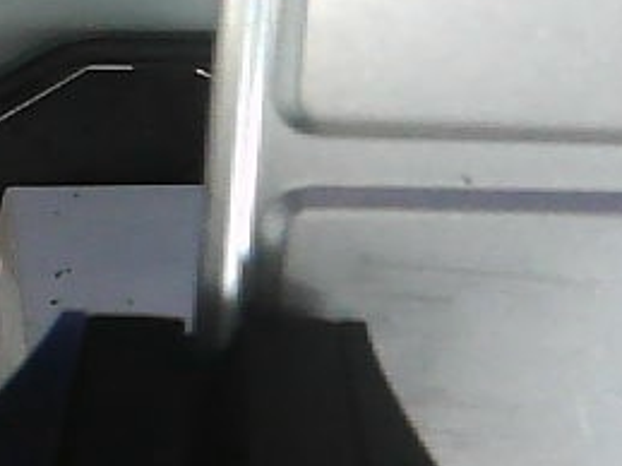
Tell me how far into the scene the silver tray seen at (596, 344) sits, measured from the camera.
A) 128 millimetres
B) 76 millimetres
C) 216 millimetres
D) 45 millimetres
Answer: A
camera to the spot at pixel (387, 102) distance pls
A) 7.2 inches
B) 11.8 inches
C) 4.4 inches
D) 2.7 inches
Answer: C
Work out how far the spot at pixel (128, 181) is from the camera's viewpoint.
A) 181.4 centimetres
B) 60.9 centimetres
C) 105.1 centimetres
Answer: C
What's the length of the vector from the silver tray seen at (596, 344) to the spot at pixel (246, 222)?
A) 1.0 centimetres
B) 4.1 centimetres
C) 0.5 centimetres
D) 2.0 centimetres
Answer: B
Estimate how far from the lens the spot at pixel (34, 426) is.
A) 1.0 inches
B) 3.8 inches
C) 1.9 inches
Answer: B
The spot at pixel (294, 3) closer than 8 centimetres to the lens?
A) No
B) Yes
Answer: A
